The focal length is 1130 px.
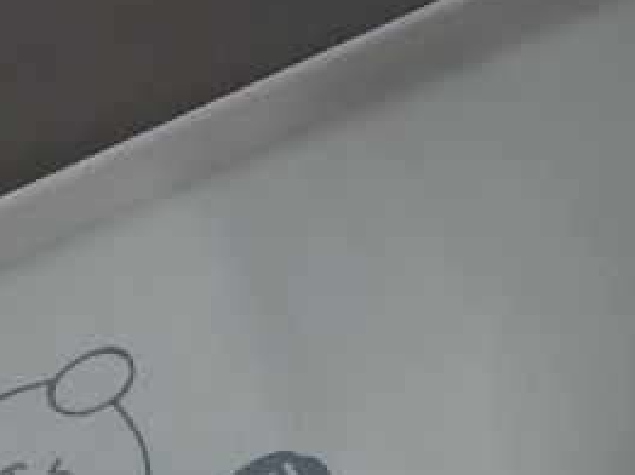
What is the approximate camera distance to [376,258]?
24.5cm

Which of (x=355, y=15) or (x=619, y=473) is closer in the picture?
(x=619, y=473)

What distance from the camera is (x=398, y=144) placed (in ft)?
0.818

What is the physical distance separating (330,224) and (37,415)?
75 mm

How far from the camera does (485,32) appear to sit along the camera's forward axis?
25.2 centimetres

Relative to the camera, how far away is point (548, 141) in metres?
0.250

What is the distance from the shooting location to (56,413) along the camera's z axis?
0.237m

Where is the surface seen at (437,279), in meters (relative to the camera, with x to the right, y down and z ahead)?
(0.026, 0.009, 0.244)

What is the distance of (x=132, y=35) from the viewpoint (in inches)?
10.05

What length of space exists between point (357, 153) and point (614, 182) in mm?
56

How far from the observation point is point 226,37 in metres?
0.255

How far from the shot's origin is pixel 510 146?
250 mm

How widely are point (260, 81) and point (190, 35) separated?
0.024 meters

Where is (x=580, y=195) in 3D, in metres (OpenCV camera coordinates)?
(0.057, -0.009, 0.248)

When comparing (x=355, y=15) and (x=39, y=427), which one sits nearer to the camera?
(x=39, y=427)

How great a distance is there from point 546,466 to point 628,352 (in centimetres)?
3.0

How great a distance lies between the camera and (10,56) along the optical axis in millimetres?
254

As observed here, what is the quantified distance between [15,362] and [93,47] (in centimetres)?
7.3

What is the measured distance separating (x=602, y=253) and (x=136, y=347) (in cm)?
10.2

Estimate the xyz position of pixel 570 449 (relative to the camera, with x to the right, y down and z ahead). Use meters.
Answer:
(0.053, 0.045, 0.237)
